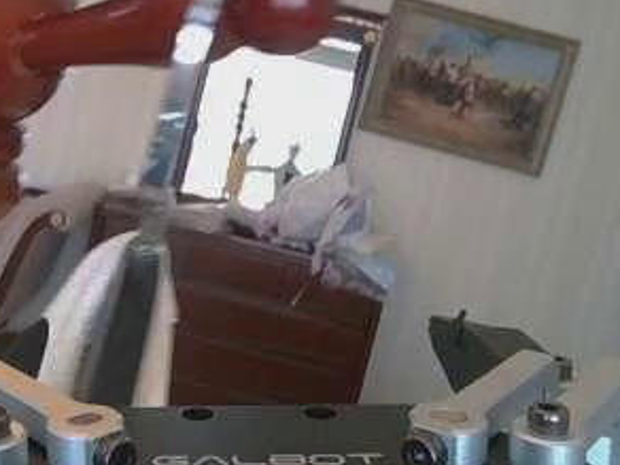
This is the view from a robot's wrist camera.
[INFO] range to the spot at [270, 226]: 3.194 m
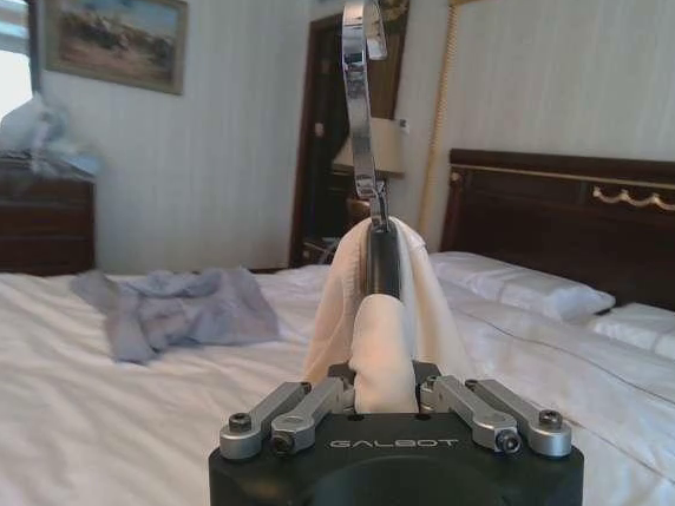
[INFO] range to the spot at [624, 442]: 0.794 m
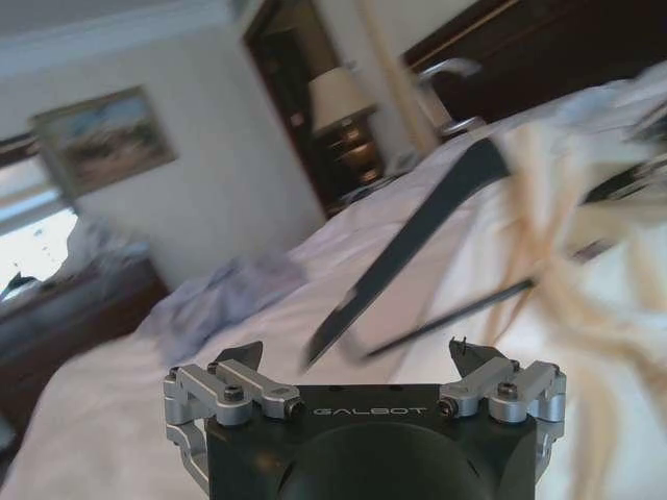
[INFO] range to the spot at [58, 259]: 2.585 m
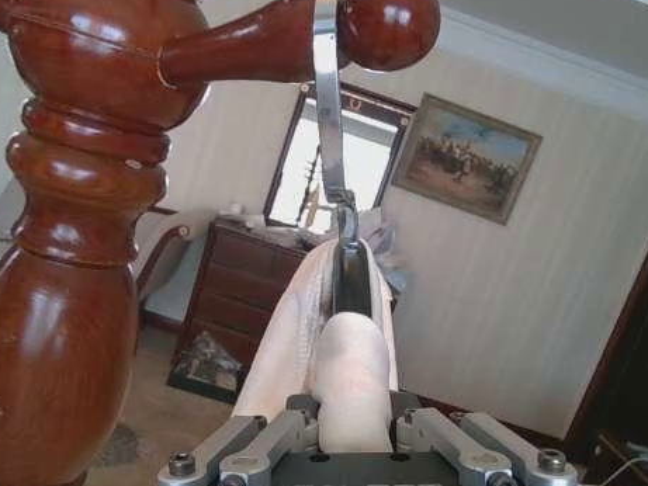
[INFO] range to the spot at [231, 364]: 3.064 m
